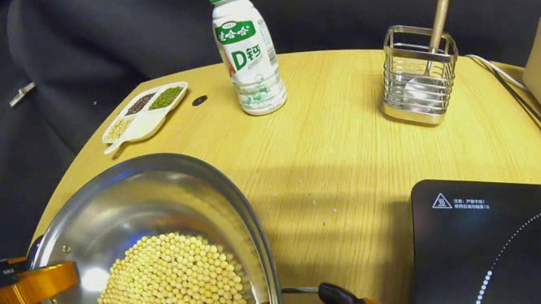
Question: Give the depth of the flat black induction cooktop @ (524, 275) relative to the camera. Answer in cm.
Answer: 8.5 cm.

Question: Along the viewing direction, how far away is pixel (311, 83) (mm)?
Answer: 398 mm.

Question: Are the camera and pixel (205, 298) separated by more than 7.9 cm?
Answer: Yes.

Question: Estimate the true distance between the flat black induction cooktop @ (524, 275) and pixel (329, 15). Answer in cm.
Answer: 61.3 cm.

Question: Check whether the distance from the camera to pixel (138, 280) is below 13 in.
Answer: Yes.

